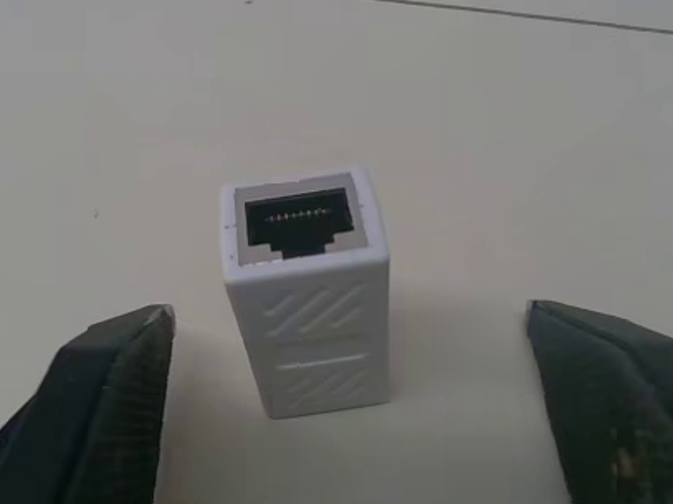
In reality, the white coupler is 0.8 inches wide.
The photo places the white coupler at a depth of 3.2 inches.
